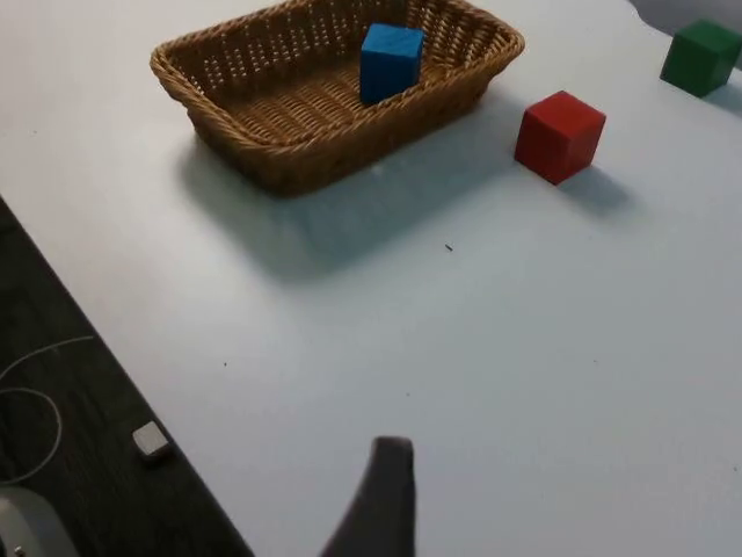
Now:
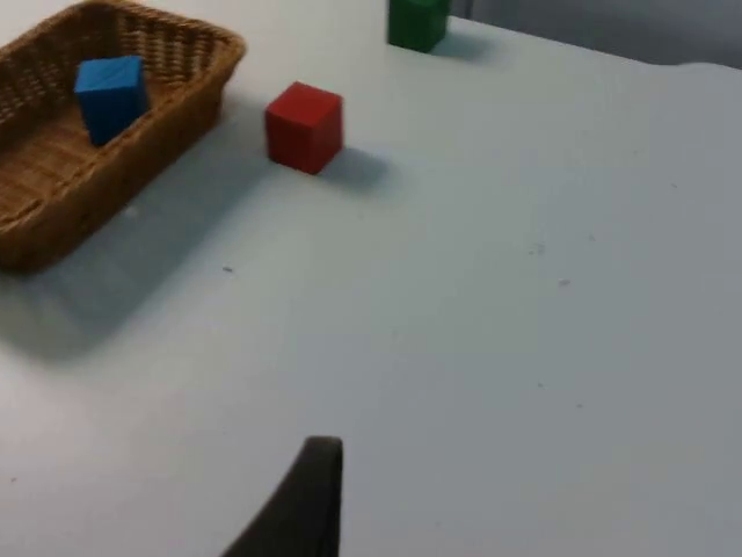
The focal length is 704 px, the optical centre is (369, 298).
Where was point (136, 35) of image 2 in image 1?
[423, 12]
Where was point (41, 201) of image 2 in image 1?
[311, 136]
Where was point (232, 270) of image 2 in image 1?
[452, 250]
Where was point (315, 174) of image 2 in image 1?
[556, 184]
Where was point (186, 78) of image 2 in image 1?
[456, 62]
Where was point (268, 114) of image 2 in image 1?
[527, 114]
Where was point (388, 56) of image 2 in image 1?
[658, 90]
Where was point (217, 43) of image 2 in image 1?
[497, 37]
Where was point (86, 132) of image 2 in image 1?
[357, 89]
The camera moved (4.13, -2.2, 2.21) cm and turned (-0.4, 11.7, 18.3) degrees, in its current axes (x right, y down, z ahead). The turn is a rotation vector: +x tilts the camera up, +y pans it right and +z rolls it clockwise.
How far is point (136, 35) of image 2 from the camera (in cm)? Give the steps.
In image 1: (423, 12)
Lens distortion: small
Corrected for the turn = (423, 12) rotated by (0.4, -11.7, -18.3) degrees = (185, 22)
Disparity in x = 185 - 136 = 49 px
Pixels from centre = 185 - 369 = -184 px
Depth = (focal length × move right - pixels from centre × move ahead) / disparity = (704 × 4.13 - (-184) × 2.21) / 49 = (2907.52 - (-406.64)) / 49 = 3314.16 / 49 = 67.6 cm
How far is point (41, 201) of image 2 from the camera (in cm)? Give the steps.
In image 1: (311, 136)
Lens distortion: small
Corrected for the turn = (311, 136) rotated by (0.4, -11.7, -18.3) degrees = (112, 175)
Disparity in x = 112 - 41 = 71 px
Pixels from centre = 112 - 369 = -257 px
Depth = (focal length × move right - pixels from centre × move ahead) / disparity = (704 × 4.13 - (-257) × 2.21) / 71 = (2907.52 - (-567.97)) / 71 = 3475.49 / 71 = 49.0 cm
